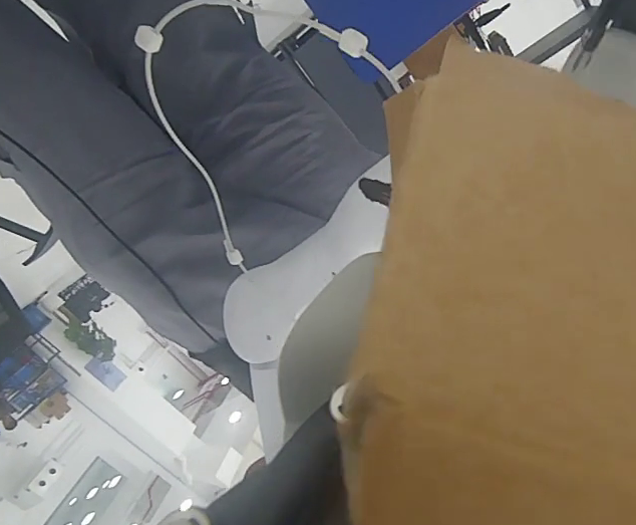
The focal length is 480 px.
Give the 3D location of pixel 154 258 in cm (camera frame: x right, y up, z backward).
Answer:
(-19.7, 0.4, -64.1)

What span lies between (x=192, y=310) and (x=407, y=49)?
1.369ft

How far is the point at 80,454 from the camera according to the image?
18.596ft

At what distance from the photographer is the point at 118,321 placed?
5836 mm

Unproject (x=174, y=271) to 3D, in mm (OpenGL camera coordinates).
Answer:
(-177, -12, -647)

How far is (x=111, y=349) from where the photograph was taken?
5.82 metres

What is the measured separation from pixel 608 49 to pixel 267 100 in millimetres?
523

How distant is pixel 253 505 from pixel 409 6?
1.733 feet

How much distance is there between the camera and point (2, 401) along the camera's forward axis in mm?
5240

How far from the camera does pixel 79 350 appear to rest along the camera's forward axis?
568.8 centimetres

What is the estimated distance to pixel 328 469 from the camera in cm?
7.6

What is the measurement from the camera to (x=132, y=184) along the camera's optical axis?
62.6 cm

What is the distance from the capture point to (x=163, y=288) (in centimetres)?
65.7

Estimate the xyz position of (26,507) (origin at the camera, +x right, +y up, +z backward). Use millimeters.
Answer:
(-3009, -2531, -5310)

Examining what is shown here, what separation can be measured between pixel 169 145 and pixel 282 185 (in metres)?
0.14

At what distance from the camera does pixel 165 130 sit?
0.66m

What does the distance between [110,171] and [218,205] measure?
12.3cm

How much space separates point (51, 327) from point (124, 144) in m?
5.62
